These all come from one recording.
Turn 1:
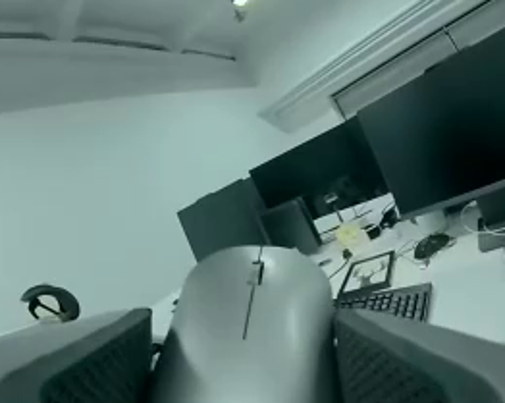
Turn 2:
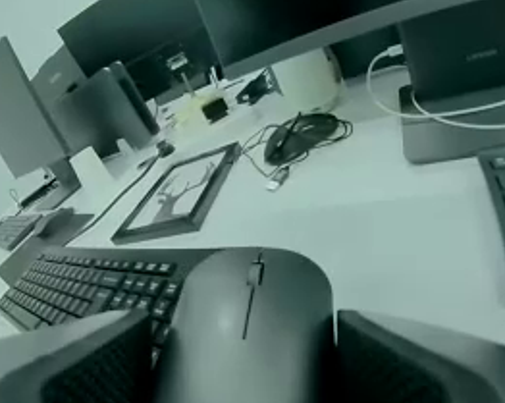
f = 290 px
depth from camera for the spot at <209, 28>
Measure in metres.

0.28 m

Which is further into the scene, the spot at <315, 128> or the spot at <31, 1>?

the spot at <31, 1>

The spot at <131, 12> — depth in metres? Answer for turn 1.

2.75 m

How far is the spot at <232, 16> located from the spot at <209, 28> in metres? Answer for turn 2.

0.03 m

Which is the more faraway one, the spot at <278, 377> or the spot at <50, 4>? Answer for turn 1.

the spot at <50, 4>

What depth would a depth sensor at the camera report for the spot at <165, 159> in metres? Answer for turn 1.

2.76 m

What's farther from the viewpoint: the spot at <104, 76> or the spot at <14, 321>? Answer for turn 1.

the spot at <104, 76>

